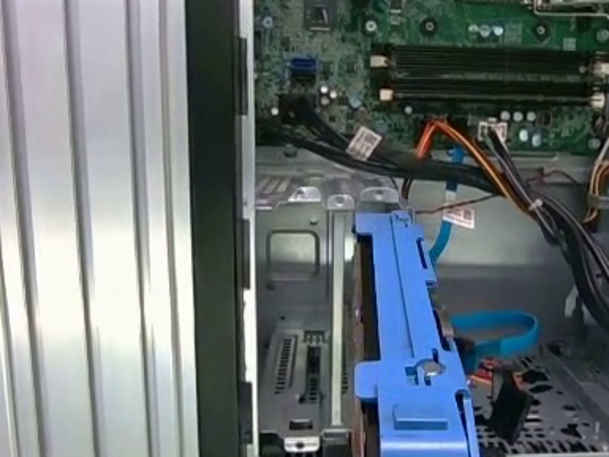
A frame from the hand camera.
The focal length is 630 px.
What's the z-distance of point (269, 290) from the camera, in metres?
About 0.458 m.
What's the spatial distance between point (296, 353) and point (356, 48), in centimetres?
About 20.4 cm.
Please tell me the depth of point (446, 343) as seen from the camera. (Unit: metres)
About 0.159 m.
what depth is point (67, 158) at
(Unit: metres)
About 0.448 m.
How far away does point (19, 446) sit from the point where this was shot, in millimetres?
About 487 mm.
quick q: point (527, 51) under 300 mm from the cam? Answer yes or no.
No.
